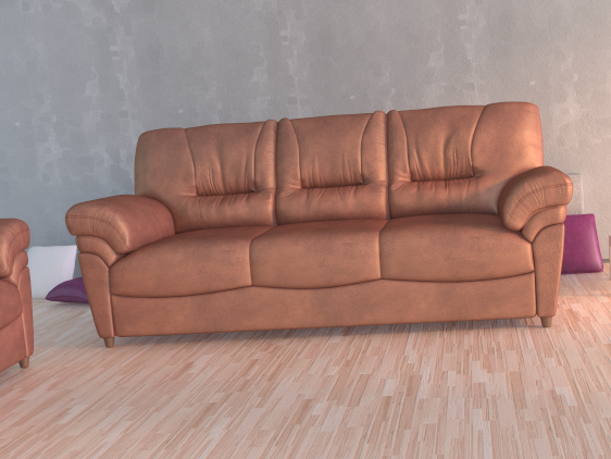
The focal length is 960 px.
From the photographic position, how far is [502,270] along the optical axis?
3.96 m

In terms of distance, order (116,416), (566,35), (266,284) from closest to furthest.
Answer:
1. (116,416)
2. (266,284)
3. (566,35)

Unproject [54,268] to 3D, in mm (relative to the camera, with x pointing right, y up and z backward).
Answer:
(-1503, -234, -5849)

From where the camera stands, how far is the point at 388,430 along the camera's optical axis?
9.24 feet

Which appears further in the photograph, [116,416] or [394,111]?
[394,111]

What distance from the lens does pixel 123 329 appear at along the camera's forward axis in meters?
4.28

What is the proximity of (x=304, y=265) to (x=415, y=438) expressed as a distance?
148 cm

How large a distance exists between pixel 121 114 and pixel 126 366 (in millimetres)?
2431

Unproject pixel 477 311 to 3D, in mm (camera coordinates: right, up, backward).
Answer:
(724, -345, -4015)

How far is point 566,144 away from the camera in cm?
556

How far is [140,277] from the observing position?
4.22 m

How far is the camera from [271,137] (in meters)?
4.87

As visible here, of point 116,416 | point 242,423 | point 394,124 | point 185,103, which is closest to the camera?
point 242,423

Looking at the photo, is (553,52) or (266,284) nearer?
(266,284)

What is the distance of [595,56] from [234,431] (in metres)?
3.55

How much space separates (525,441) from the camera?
8.59ft

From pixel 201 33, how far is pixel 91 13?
69 cm

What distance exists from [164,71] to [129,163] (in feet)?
1.99

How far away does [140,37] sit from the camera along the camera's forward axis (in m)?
5.91

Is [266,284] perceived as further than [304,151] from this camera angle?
No

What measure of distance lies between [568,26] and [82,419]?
12.0ft

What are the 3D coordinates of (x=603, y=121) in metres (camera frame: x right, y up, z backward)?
(1.72, 0.62, -5.52)

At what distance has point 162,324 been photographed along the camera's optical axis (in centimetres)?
425
